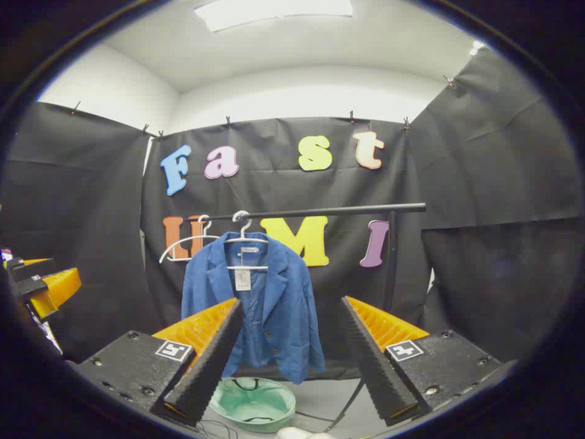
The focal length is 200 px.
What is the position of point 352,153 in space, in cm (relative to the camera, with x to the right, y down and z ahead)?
(35.7, -44.5, 107.7)

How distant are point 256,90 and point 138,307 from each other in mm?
2217

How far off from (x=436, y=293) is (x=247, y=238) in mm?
1063

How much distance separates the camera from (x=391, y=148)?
1059mm

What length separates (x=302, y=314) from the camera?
0.522 m

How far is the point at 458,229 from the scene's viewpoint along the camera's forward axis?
692 millimetres

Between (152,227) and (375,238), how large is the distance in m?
1.377

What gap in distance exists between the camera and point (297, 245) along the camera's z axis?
3.371 ft

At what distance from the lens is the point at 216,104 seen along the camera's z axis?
1.468 meters

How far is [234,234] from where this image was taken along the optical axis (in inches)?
23.58

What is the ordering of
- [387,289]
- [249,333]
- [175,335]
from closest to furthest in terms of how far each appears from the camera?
[175,335], [387,289], [249,333]

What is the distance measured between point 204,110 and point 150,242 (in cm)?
142.6

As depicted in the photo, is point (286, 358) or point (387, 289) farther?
point (286, 358)

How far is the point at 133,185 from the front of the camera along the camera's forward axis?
0.927 metres

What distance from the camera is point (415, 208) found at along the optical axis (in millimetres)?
328

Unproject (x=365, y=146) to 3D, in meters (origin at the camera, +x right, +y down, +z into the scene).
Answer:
(0.445, -0.509, 1.072)

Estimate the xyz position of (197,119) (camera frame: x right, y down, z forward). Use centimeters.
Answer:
(-87.9, -106.9, 145.7)

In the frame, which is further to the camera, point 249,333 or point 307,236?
point 307,236

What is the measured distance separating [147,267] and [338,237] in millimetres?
1262

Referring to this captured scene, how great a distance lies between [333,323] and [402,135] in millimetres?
1422

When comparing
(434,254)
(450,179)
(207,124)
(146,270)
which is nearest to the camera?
(450,179)

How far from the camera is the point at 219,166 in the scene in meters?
1.107

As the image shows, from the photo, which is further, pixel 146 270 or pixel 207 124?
pixel 207 124
